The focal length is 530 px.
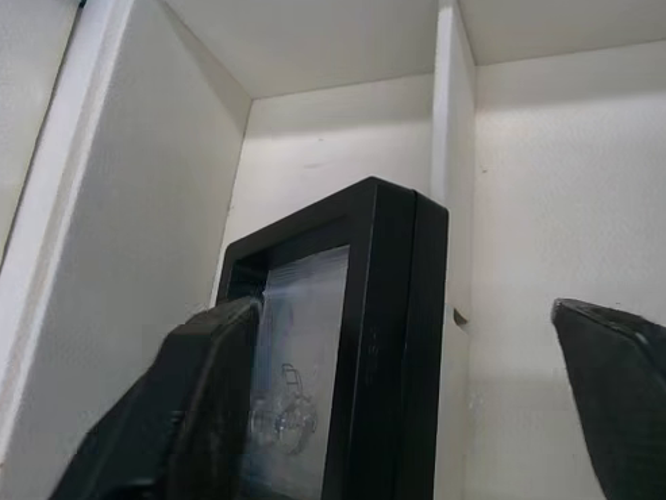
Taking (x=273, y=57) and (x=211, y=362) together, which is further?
(x=273, y=57)

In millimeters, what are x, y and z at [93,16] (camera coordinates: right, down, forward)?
(-66, -64, 149)

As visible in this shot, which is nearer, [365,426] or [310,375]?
[365,426]

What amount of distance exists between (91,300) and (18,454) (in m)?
0.035

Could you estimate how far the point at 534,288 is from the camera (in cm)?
13.1

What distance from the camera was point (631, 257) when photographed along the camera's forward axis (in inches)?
4.90

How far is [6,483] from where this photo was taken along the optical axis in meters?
0.107

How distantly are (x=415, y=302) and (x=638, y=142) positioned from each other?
0.263 feet

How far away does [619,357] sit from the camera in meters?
0.075

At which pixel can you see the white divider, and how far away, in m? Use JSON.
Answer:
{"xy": [455, 165], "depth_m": 0.126}

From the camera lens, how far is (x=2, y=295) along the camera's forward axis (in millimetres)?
129

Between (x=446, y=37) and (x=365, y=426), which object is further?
(x=446, y=37)

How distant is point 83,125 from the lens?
0.134 metres

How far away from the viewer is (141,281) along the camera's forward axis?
0.142 m

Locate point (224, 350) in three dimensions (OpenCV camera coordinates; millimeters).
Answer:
(-16, 15, 82)

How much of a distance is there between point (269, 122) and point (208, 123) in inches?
0.96

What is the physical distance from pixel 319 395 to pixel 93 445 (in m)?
0.075

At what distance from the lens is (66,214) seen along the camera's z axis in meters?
0.125
